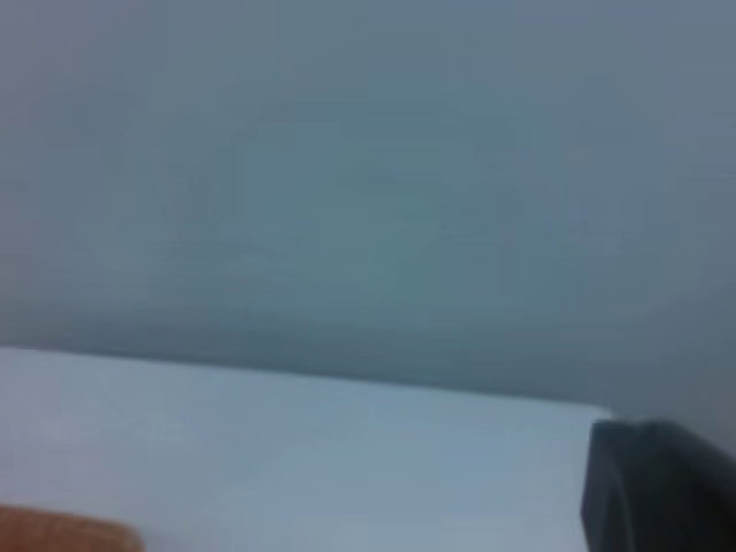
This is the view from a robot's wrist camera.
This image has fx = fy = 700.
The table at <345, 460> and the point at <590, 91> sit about 47.6 cm from each other.
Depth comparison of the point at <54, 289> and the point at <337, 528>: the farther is the point at <54, 289>.
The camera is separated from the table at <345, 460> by 76.0 cm.
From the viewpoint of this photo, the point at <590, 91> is 75.4 cm away.
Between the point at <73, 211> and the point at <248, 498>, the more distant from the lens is the point at <73, 211>.
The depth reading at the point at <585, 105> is 76.2 cm.
